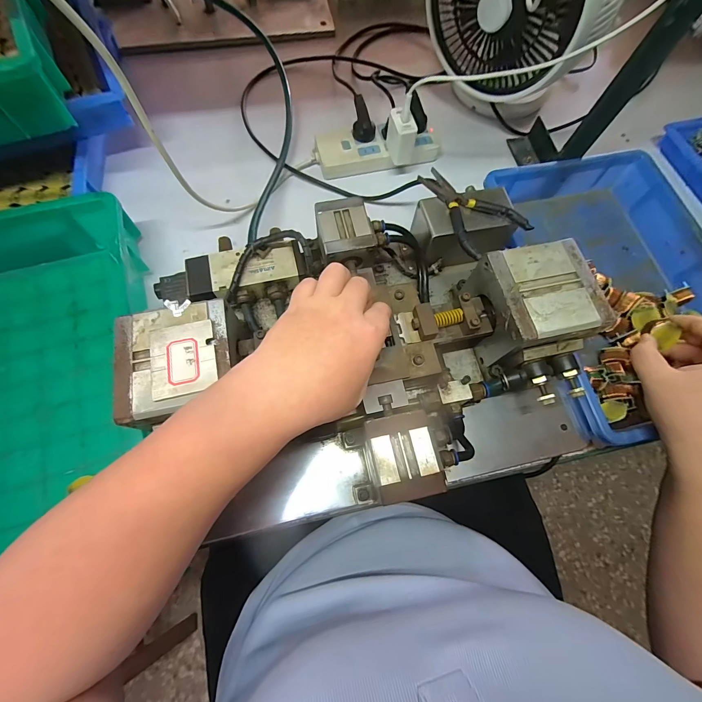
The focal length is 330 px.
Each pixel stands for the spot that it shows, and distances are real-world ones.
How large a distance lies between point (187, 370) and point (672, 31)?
55.4 centimetres

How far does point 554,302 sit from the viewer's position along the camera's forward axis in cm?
29.2

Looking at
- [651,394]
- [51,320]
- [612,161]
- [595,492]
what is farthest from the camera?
[595,492]

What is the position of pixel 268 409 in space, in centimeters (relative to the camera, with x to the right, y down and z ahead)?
(-4.8, 3.4, 19.1)

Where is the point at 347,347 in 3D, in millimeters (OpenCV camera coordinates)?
(-2, -3, 218)

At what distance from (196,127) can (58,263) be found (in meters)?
0.31

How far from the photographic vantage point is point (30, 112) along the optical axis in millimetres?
353

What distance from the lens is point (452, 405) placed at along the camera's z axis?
31.3cm

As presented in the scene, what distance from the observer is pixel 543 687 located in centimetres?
15.8

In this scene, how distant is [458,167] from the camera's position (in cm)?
52.7

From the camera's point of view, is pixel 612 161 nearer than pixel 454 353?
No

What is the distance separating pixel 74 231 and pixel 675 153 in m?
0.89

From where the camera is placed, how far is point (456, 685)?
0.16 meters

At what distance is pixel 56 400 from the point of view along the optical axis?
1.232 ft

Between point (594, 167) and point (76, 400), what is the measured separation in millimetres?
747

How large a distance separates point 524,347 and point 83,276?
0.54 m

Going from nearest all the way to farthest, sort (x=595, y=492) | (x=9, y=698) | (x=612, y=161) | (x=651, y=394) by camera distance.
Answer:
(x=9, y=698), (x=651, y=394), (x=612, y=161), (x=595, y=492)

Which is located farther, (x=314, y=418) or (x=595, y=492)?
(x=595, y=492)

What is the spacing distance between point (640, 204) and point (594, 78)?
0.988 feet

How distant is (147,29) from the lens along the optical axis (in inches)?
22.85

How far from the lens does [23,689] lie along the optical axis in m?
0.15

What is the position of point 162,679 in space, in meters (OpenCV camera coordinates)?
(-0.504, 0.877, 0.868)
